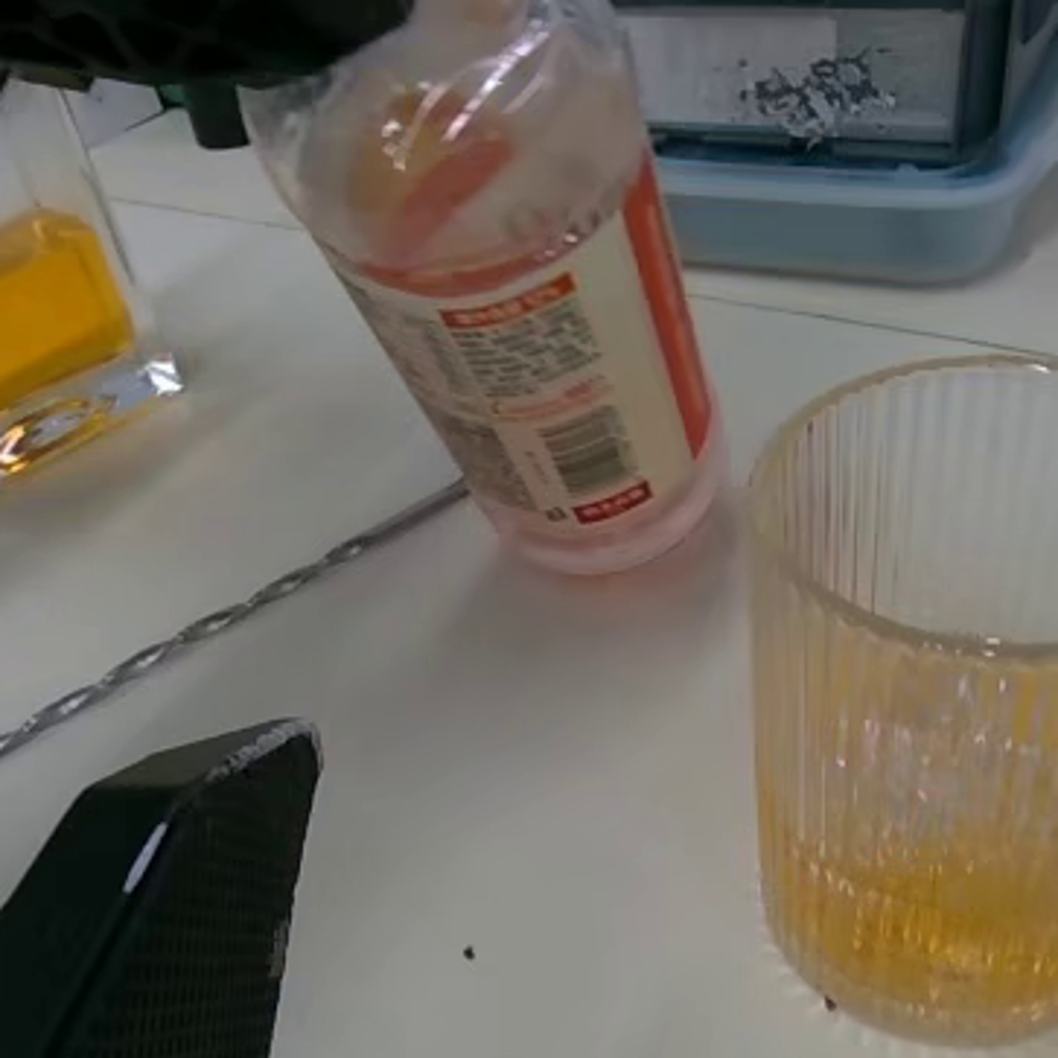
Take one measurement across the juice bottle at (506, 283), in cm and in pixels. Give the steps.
Actual size: about 6.1 cm
Endpoints: (388, 359), (658, 186)
Size in pixels = sqrt((658 - 388)^2 + (359 - 186)^2) = 321 px
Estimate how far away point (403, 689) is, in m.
0.27
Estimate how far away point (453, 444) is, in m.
0.24
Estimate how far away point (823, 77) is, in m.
0.37
